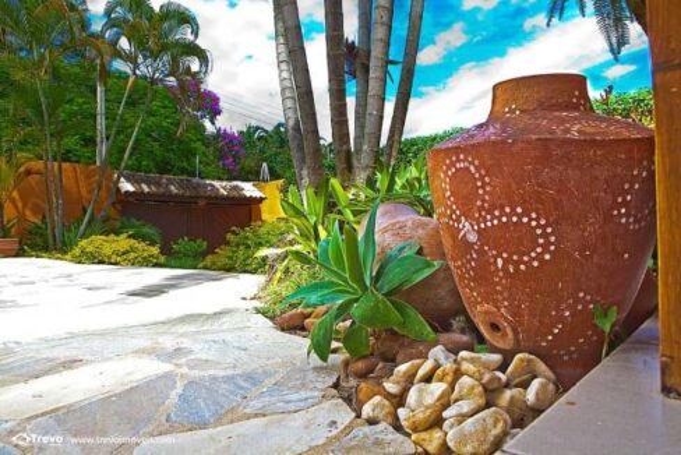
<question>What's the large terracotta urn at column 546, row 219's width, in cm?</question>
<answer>66.0 centimeters</answer>
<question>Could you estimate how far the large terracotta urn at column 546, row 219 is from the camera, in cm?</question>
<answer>216.4 centimeters</answer>
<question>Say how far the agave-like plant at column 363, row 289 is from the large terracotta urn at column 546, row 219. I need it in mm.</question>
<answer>747 millimeters</answer>
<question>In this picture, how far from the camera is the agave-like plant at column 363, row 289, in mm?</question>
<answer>2612 millimeters</answer>
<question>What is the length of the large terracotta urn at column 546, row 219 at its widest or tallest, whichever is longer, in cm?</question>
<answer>95.7 centimeters</answer>
